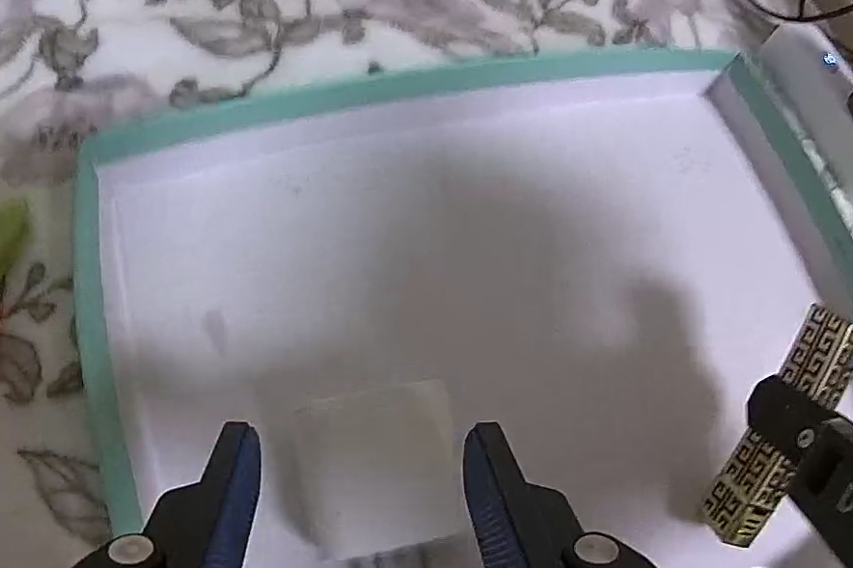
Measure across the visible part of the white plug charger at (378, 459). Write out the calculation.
Actual span ≈ 4.5 cm
Edge pixels: (366, 388), (395, 552)
Span in pixels = √((395 - 366)² + (552 - 388)²) = 167 px
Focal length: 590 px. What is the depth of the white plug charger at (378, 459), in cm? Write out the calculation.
Depth = focal length · actual span / span in pixels = 590 · 4.5 / 167 = 15.9 cm
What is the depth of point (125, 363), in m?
0.173
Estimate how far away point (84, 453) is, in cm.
16.5
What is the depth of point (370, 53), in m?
0.231
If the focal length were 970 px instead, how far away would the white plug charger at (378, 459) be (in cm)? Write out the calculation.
Depth = focal length · actual span / span in pixels = 970 · 4.5 / 167 = 26.1 cm
